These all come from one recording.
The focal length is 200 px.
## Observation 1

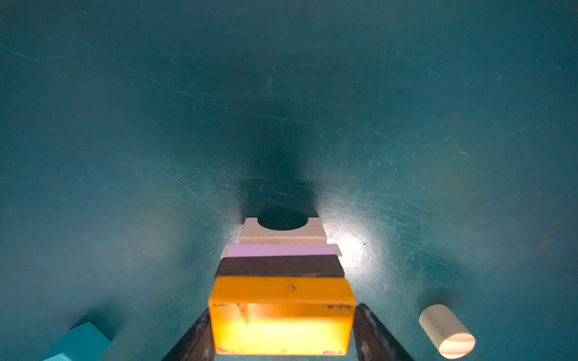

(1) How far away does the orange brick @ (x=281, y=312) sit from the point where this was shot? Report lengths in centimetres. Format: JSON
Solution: {"value_cm": 8.2}
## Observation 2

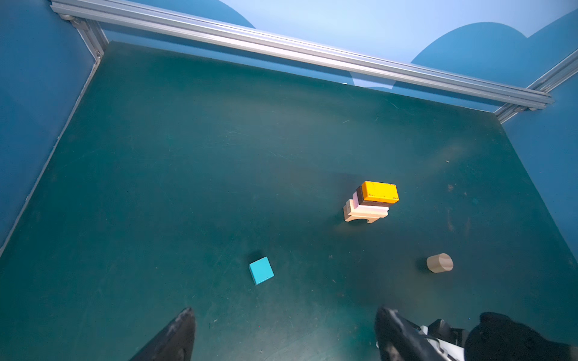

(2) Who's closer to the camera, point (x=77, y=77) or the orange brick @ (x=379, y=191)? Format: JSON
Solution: {"value": "orange brick @ (x=379, y=191)"}
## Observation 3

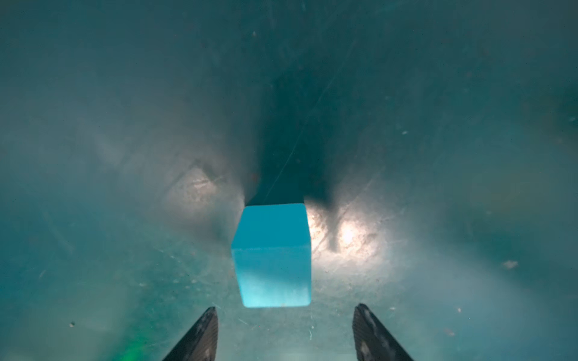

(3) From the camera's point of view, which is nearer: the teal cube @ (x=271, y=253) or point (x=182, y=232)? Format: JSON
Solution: {"value": "teal cube @ (x=271, y=253)"}
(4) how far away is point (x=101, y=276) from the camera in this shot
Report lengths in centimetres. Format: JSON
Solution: {"value_cm": 12.1}
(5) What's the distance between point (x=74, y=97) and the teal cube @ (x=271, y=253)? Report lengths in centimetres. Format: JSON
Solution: {"value_cm": 9.3}
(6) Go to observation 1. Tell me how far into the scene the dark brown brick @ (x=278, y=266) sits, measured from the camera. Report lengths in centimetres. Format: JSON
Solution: {"value_cm": 9.9}
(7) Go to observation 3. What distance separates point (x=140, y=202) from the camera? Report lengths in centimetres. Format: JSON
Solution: {"value_cm": 9.8}
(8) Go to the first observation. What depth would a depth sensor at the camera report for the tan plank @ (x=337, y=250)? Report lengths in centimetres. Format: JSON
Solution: {"value_cm": 11.3}
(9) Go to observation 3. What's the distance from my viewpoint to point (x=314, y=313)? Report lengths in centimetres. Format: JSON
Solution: {"value_cm": 13.5}
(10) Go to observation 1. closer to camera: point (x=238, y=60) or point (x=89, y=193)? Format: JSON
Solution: {"value": "point (x=238, y=60)"}
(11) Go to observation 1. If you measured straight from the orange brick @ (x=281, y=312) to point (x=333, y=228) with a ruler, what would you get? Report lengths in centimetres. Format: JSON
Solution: {"value_cm": 9.7}
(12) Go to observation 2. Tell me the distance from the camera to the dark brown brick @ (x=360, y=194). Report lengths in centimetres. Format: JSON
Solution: {"value_cm": 35.1}
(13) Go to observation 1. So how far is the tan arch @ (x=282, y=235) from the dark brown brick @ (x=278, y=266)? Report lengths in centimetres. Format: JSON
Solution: {"value_cm": 3.8}
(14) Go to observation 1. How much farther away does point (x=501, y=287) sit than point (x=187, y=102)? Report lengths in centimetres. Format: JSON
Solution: {"value_cm": 5.9}
